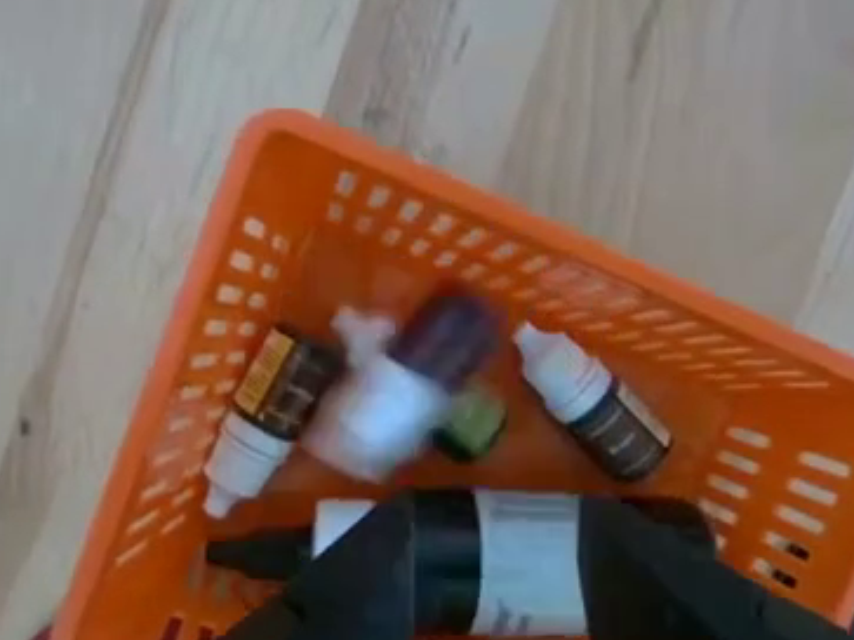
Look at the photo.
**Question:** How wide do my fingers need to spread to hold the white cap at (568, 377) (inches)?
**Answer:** It measures about 0.6 in.

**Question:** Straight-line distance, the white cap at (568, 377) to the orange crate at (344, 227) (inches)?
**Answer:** It's about 2.6 in.

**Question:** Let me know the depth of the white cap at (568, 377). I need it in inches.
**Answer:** The camera is 7.3 in from the white cap at (568, 377).

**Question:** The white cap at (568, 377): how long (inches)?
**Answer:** Approximately 1.1 in.

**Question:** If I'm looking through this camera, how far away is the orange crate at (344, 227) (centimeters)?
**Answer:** Looks like 17.9 cm.

